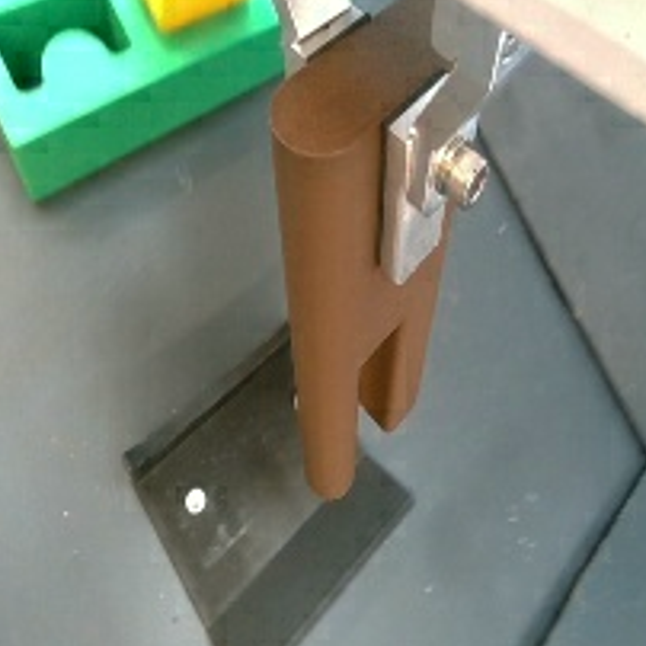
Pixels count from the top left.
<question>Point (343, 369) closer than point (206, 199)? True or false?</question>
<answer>true</answer>
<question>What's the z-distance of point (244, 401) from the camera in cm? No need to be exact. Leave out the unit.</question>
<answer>30</answer>
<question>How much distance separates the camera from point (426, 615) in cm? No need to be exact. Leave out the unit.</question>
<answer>32</answer>
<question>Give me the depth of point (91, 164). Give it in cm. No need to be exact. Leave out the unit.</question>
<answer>30</answer>
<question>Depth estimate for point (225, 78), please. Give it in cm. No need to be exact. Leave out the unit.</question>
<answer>32</answer>
